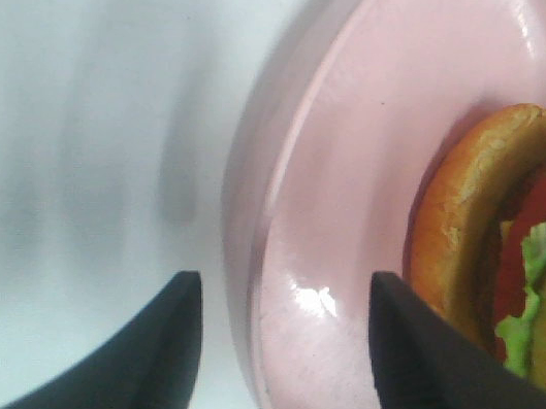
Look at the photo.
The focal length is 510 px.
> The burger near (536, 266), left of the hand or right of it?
right
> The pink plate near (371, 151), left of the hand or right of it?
right
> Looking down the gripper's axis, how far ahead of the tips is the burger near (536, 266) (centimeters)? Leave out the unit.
3.5
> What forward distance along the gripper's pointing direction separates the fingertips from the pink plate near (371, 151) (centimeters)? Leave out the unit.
6.9
